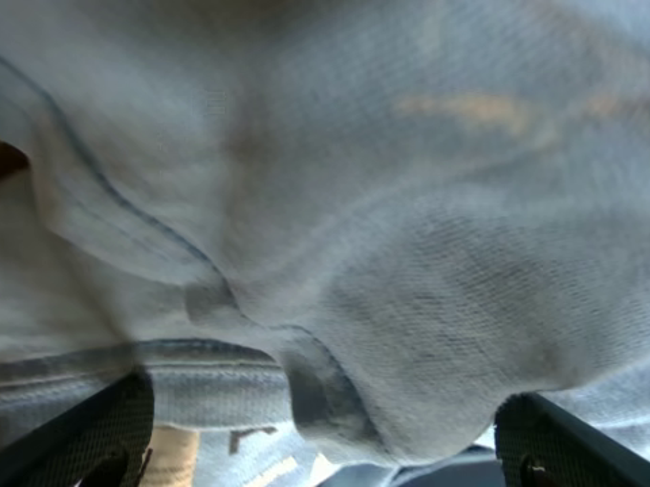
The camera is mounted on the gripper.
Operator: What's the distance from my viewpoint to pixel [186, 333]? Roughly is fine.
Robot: About 9 centimeters
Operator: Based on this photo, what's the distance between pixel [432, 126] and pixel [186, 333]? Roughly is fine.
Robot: About 6 centimeters
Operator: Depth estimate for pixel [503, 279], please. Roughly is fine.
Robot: About 9 centimeters
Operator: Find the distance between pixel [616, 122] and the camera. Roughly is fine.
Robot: About 8 centimeters
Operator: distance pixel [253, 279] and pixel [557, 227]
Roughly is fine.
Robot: About 6 centimeters
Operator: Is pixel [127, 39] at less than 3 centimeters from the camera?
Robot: No
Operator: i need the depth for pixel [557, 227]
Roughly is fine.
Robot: About 8 centimeters
